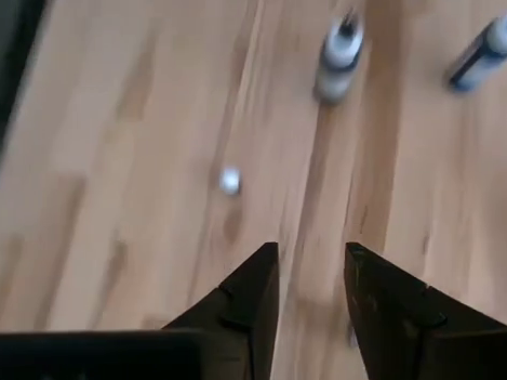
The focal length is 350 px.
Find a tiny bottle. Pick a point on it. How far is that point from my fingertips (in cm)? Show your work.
Where the fingertips would meet: at (315, 255), depth ≈ 10.9 cm
Tiny bottle: at (338, 59), depth ≈ 28.9 cm
Ahead = object depth − fingertip depth = 28.9 − 10.9 = 18.0 cm
Right of the fingertips ≈ 3.7 cm
Down from the fingertips ≈ -13.2 cm
Total distance = √(ahead² + right² + down²) = √(18.0² + 3.7² + (-13.2)²) = 22.6 cm
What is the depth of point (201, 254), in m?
0.345
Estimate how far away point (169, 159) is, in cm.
36.1
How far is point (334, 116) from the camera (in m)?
0.371
